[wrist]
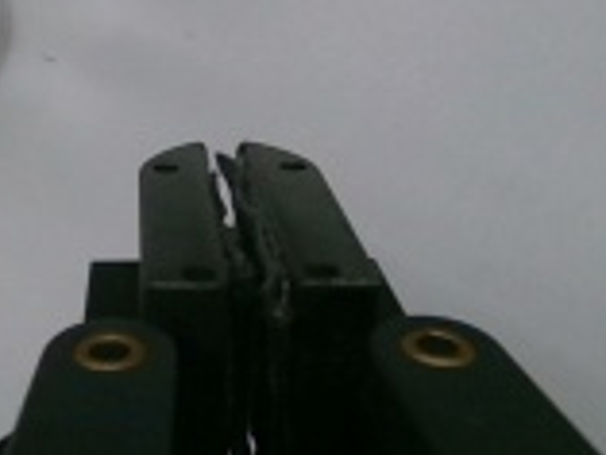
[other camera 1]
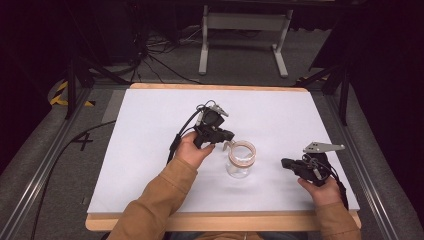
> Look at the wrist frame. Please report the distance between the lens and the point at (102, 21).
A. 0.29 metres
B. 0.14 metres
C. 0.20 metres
C. 0.20 metres
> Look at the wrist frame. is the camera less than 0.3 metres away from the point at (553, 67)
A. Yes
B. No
A. Yes
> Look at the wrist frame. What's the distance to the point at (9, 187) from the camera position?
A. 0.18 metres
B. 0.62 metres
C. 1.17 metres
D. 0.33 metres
A. 0.18 metres
